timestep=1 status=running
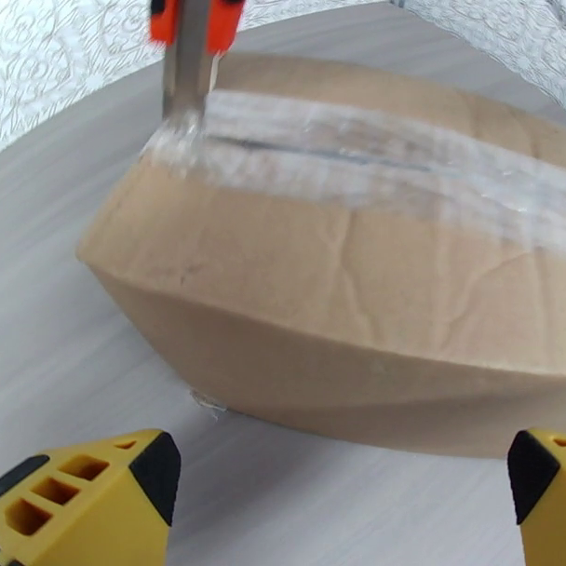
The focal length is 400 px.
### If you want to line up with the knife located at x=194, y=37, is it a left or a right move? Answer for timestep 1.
left

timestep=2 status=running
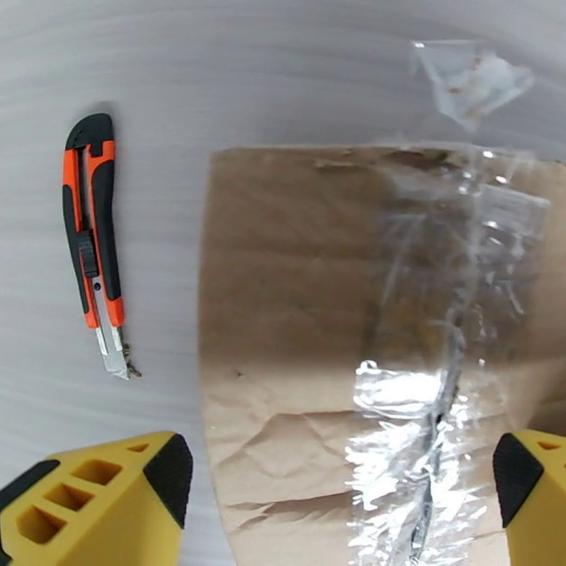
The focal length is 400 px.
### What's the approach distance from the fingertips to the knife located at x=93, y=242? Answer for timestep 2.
15 centimeters

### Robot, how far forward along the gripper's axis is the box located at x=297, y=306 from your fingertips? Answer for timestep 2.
3 centimeters

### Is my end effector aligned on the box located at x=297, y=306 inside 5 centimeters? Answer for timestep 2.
yes

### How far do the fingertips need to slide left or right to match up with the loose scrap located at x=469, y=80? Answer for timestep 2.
right: 10 centimeters

